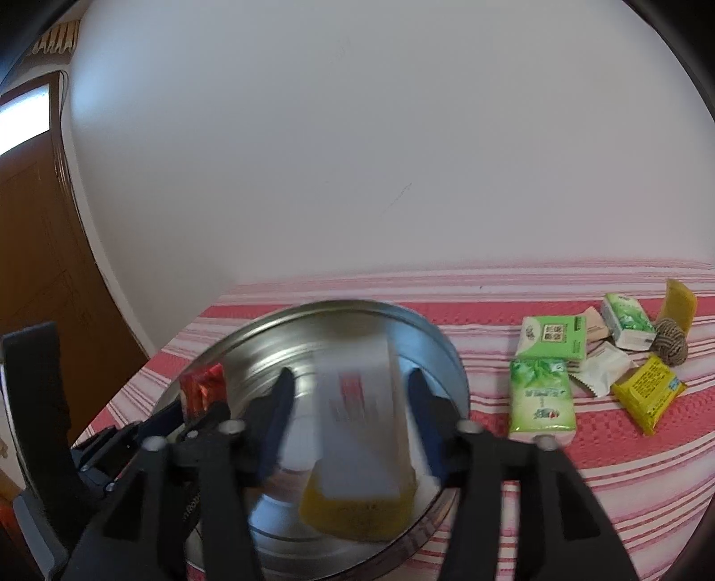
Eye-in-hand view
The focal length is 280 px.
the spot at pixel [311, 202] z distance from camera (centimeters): 45
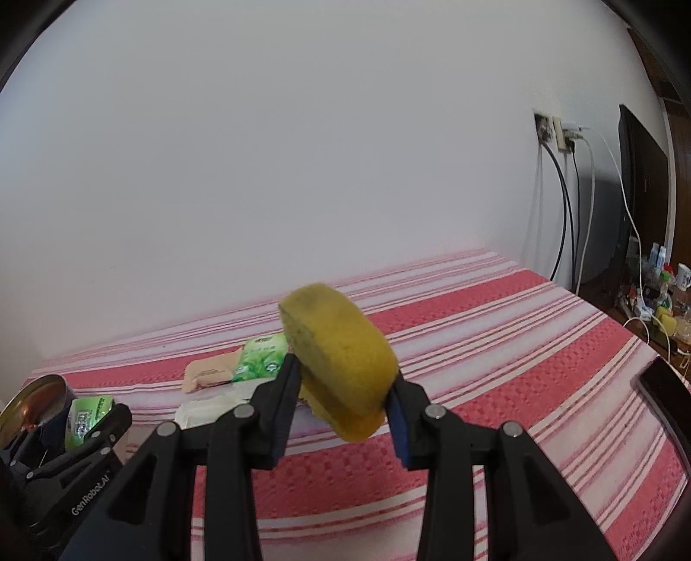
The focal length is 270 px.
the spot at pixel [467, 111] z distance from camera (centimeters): 36
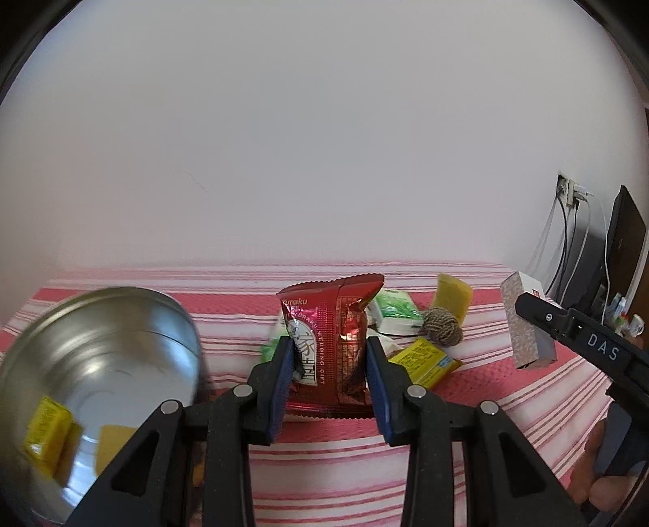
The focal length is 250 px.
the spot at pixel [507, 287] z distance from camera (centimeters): 14
